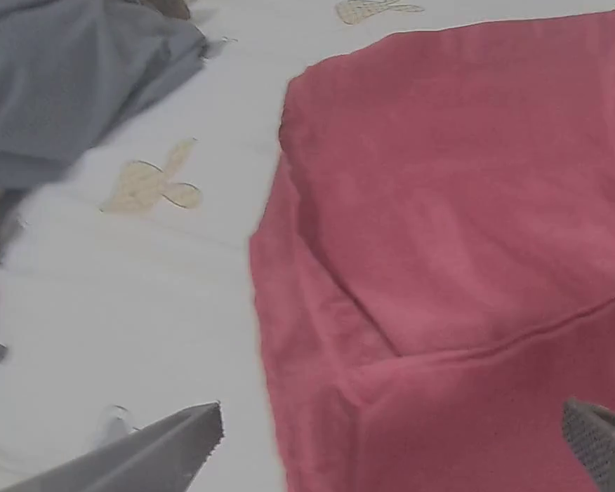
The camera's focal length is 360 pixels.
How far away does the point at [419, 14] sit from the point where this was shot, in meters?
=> 0.28 meters
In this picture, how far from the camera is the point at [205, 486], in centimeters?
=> 15 centimeters
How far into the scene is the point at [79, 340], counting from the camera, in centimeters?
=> 21 centimeters
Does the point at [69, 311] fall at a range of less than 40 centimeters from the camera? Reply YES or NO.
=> YES
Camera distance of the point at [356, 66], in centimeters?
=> 23 centimeters
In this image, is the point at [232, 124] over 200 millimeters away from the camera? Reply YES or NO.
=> YES
